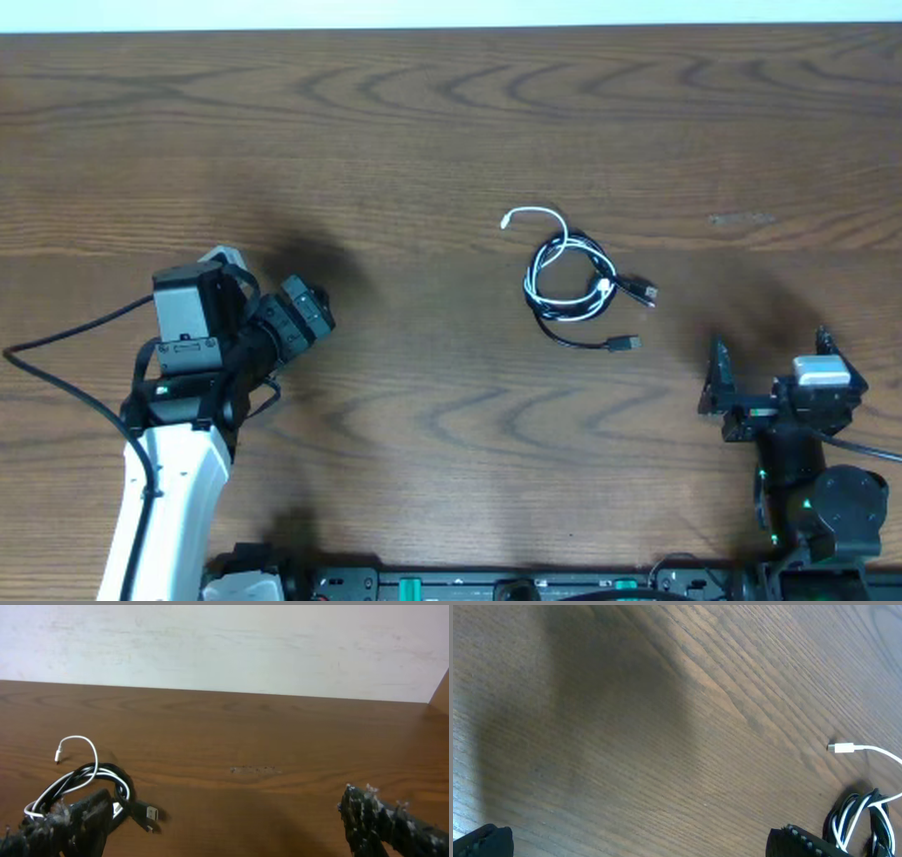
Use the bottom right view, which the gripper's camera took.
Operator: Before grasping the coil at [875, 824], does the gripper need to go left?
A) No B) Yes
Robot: A) No
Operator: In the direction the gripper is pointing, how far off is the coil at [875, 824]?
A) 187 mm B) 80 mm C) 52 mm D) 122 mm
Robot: A) 187 mm
